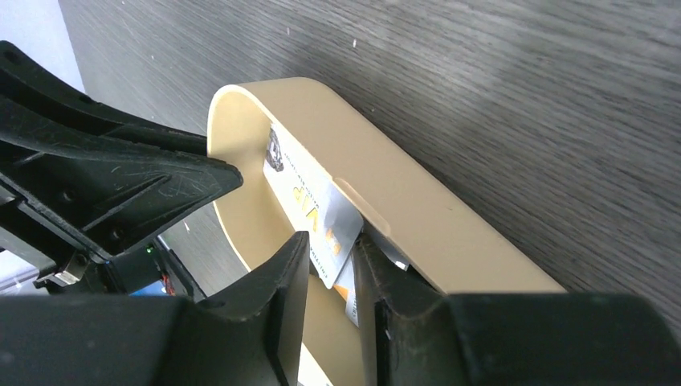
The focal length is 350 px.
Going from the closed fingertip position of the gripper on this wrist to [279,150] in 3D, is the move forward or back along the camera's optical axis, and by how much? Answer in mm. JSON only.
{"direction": "forward", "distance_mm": 26}

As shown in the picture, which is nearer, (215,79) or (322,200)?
(322,200)

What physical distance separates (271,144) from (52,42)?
0.58m

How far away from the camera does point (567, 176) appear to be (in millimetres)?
103

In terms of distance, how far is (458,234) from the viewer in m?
0.10

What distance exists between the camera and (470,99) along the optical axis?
11.6cm

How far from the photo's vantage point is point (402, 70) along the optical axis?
0.427 feet

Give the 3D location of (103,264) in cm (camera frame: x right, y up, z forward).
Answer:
(-32.4, -9.3, 48.0)

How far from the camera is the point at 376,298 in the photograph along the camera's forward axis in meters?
0.08

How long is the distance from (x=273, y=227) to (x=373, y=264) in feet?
0.38

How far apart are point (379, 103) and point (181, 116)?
0.22m

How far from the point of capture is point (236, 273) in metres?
0.34

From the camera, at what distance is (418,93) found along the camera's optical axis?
0.13 metres

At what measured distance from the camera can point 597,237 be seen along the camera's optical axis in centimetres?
10.3

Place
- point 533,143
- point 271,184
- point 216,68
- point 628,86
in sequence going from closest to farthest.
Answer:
point 628,86
point 533,143
point 271,184
point 216,68

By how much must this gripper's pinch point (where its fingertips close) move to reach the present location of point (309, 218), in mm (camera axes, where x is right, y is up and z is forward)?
(-10, 8, 19)

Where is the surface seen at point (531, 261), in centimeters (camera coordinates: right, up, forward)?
(6.3, -2.1, 11.1)

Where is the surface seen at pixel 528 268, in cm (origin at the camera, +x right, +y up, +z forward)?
(5.9, -2.2, 10.7)

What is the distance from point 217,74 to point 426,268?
0.647ft

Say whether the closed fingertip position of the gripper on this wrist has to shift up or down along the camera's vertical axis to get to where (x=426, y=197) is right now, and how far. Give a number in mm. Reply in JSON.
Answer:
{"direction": "up", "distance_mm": 18}

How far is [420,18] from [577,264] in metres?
0.10

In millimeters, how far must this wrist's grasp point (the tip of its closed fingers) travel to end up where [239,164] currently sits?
73

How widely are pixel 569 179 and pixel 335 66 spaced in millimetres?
101

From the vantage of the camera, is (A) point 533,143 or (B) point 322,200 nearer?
(A) point 533,143

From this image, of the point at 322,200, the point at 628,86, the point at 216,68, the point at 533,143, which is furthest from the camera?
the point at 216,68

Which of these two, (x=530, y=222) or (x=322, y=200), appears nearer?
(x=530, y=222)

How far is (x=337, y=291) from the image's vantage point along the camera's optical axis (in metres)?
0.19
